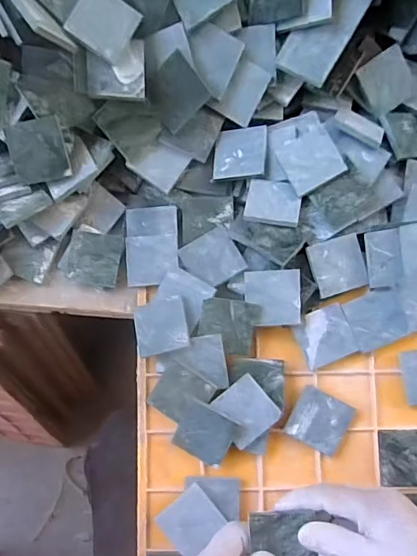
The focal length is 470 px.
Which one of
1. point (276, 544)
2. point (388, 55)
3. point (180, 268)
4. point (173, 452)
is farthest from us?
point (388, 55)

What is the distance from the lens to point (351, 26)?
0.470 m

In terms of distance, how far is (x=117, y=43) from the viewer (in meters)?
0.453

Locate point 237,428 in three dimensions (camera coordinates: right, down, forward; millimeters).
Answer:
(26, 133, 393)

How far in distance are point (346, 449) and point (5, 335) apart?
17.46 inches

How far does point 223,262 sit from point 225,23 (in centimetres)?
21.0

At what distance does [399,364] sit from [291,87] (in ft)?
0.911

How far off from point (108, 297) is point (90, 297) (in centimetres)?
1.8

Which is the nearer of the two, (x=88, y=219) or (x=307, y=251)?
(x=307, y=251)

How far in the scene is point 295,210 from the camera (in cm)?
45.1

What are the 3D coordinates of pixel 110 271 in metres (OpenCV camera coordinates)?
(-0.094, -0.002, 0.465)

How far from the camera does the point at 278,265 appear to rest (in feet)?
1.426

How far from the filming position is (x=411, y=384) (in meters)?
0.413

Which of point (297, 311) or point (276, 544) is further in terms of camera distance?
point (297, 311)

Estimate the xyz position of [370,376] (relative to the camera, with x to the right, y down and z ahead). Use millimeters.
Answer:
(147, 92, 423)

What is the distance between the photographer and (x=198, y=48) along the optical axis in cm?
47.6

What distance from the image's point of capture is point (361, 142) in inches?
18.34

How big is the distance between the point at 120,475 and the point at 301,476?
0.170 metres

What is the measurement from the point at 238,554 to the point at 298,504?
0.057 metres

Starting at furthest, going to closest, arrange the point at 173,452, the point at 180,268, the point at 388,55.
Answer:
the point at 388,55 → the point at 180,268 → the point at 173,452

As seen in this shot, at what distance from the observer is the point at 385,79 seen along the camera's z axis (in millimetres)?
501

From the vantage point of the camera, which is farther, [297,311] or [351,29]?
[351,29]

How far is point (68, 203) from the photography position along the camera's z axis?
479 millimetres
